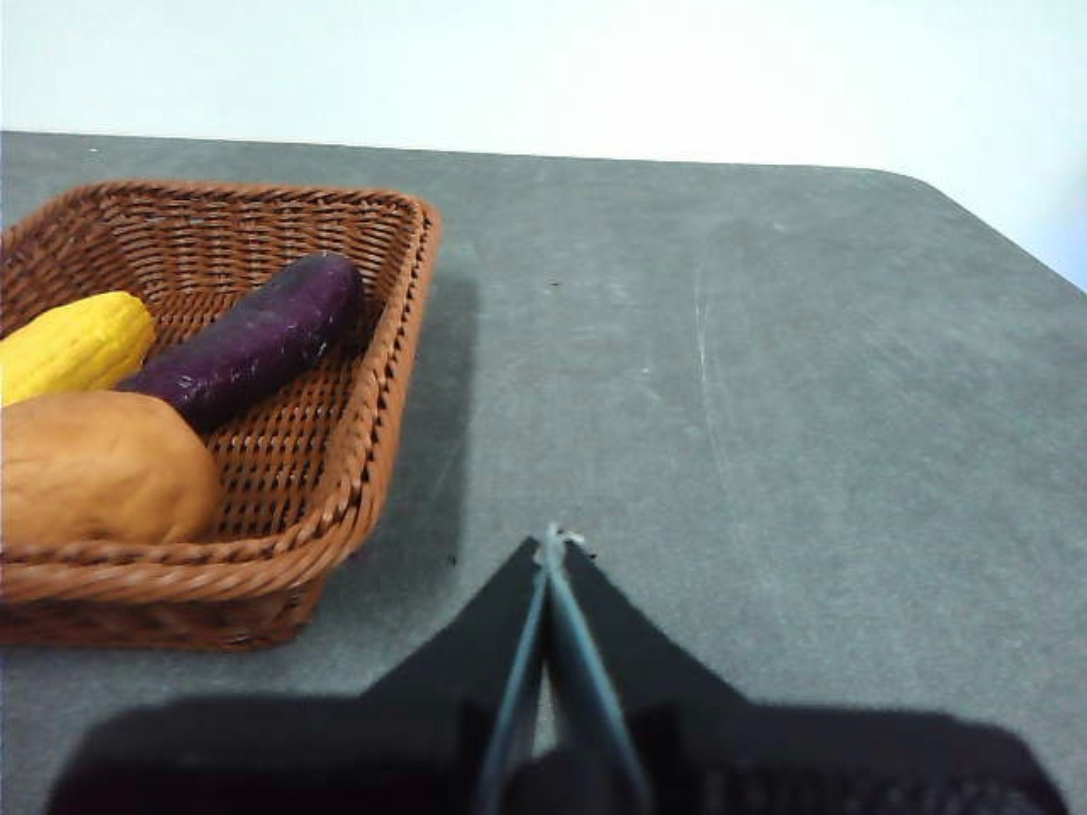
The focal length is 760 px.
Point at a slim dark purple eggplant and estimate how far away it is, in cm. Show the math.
Position in the image: (255, 340)
Edges: (227, 313), (279, 389)
Size in the image = √((279 − 227)² + (389 − 313)²) = 92 px
Actual size ≈ 4.0 cm
Distance = focal length × actual size / size in the image = 760 × 4.0 / 92 = 33.0 cm
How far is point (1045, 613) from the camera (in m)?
0.289
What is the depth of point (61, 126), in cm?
66.2
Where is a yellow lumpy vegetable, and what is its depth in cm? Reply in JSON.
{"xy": [73, 345], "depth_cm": 29.8}
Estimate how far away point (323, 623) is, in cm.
26.3
